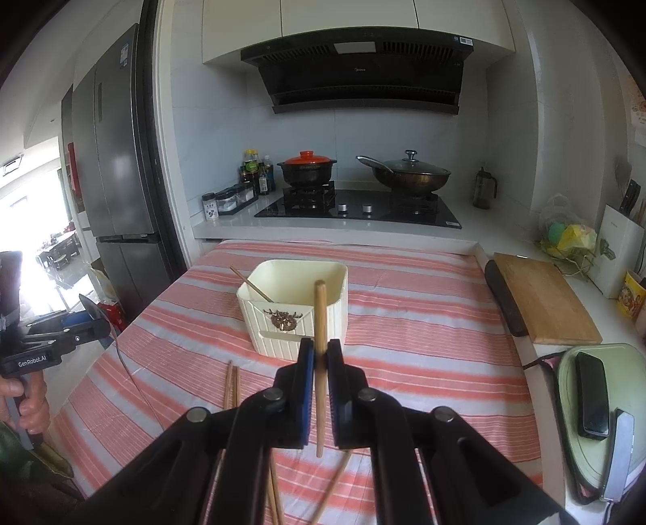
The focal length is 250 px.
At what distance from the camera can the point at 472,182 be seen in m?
1.011

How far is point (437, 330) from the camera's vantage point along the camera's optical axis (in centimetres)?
43.2

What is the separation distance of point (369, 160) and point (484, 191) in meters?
0.678

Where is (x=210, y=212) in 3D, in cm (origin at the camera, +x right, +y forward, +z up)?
(-43.8, 91.6, 27.1)

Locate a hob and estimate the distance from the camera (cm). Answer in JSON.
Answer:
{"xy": [359, 207], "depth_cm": 91.4}

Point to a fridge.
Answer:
(117,162)

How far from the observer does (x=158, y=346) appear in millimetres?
436

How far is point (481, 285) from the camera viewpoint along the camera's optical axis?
0.544 m

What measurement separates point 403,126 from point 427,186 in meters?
0.453

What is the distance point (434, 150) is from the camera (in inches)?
39.46

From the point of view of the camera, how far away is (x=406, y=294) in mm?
537

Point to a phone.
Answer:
(591, 394)

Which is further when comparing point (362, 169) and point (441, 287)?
point (362, 169)

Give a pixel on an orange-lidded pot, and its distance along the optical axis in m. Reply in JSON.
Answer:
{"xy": [306, 169], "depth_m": 0.909}

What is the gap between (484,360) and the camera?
35.7 centimetres

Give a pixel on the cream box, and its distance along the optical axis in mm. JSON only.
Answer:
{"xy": [298, 307], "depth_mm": 339}

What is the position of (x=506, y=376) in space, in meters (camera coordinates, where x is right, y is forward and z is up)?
(0.330, 0.318, -0.171)

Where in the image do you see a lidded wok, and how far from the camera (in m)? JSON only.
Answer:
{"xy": [409, 173], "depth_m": 0.755}

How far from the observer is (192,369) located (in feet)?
1.280

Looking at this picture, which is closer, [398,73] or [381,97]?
[398,73]

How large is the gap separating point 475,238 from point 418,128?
680mm

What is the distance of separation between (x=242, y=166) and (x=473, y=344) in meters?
1.214

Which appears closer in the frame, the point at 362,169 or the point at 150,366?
the point at 150,366
